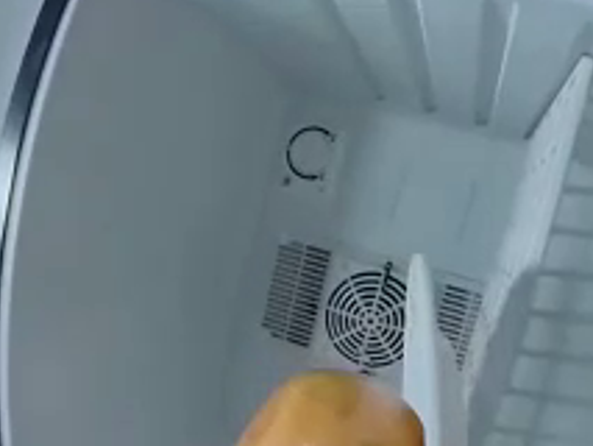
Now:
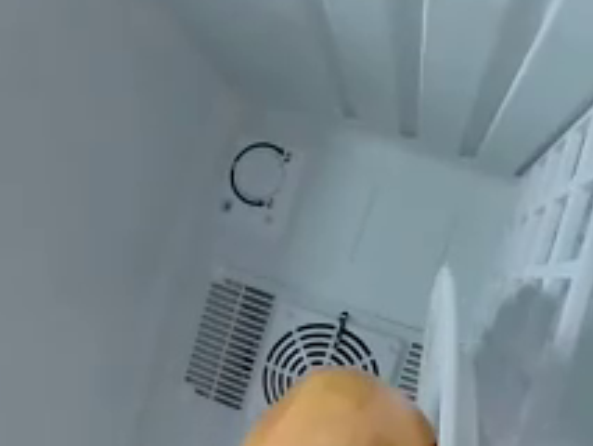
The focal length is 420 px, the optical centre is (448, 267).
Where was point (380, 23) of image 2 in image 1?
[392, 37]
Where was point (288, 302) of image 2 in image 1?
[342, 256]
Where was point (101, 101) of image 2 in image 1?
[182, 112]
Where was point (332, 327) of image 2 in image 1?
[379, 274]
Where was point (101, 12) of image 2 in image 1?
[174, 45]
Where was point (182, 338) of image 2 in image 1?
[257, 293]
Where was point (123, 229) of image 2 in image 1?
[207, 208]
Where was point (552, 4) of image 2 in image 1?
[512, 20]
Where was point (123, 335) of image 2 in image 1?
[211, 293]
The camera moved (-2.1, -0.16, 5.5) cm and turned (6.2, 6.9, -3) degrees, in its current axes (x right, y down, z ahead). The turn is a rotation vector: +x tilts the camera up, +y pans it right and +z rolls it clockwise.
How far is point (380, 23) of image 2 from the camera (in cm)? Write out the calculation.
In image 1: (392, 37)
Lens distortion: too large to triangulate
Depth by eye: about 15.3 cm
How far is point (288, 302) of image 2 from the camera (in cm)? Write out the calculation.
In image 1: (342, 256)
Lens distortion: too large to triangulate
Depth by eye: about 28.2 cm
